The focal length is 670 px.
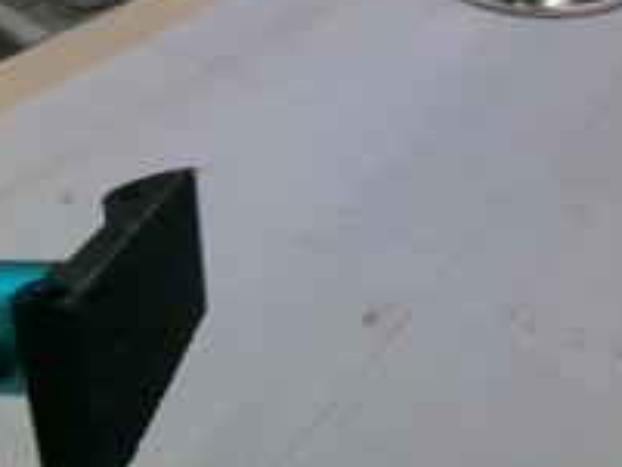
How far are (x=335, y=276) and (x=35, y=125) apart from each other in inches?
7.71

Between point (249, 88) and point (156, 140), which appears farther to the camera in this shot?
point (249, 88)

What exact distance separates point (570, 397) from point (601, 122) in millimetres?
163

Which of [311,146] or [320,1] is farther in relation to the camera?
[320,1]

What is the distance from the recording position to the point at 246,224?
296mm

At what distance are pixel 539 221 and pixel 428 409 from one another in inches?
4.04

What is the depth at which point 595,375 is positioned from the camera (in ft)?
0.739

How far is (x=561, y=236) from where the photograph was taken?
0.892 feet

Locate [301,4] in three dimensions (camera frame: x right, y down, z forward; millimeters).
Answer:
(-6, -154, 444)

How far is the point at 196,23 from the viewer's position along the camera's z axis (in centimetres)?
43.5

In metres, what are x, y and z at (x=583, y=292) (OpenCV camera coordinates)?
(0.104, 0.023, 0.251)

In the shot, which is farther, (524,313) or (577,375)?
(524,313)

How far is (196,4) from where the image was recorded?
1.494 ft

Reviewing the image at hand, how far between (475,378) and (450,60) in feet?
0.695

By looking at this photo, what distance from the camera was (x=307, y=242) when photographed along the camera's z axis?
28.4cm

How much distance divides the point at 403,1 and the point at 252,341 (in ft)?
0.919

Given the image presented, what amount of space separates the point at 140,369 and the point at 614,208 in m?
0.249

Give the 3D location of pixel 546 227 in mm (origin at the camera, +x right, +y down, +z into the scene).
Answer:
(99, -3, 276)

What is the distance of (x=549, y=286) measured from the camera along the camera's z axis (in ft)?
0.834

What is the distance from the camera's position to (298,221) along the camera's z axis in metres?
0.294

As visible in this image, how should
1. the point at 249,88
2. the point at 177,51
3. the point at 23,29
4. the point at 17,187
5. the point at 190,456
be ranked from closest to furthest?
the point at 190,456, the point at 17,187, the point at 249,88, the point at 177,51, the point at 23,29

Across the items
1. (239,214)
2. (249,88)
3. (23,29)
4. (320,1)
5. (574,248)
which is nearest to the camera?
(574,248)

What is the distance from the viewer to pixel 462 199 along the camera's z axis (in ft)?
0.963
